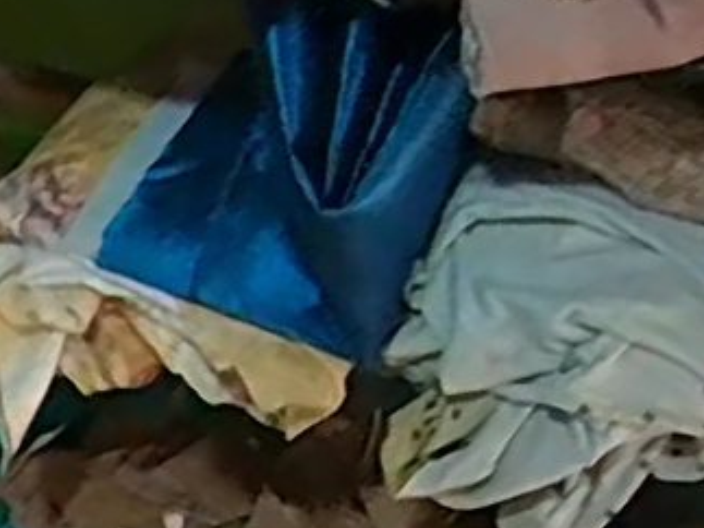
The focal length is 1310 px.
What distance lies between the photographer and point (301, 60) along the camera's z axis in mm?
692

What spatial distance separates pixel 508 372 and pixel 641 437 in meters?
0.079

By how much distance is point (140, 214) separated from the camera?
30.09 inches

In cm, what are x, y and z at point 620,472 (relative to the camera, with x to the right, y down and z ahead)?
(14.8, 11.6, 74.2)

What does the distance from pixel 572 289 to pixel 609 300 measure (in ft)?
0.081

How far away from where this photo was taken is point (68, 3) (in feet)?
3.495

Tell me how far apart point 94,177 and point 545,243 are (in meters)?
0.267

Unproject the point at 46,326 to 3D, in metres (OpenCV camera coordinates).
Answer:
(-0.182, 0.037, 0.771)

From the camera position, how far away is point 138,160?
31.09 inches

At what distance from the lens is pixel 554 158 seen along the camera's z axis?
74.9 centimetres

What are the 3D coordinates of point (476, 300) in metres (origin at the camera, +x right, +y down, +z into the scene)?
(0.068, 0.020, 0.727)

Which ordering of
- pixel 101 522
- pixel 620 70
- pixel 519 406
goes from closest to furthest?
1. pixel 620 70
2. pixel 519 406
3. pixel 101 522

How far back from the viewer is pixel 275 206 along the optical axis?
745 mm

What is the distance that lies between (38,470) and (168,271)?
0.282 m

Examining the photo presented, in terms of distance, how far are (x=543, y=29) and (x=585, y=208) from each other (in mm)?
140

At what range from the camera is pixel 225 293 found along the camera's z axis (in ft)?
2.455

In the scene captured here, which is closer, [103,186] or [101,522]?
[103,186]

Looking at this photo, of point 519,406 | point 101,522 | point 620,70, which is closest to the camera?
point 620,70

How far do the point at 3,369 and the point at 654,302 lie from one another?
1.244ft

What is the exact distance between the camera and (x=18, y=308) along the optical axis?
77.4cm

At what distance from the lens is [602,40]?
63.9 centimetres

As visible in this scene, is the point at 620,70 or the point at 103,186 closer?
the point at 620,70

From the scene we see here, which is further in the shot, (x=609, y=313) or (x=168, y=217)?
(x=168, y=217)
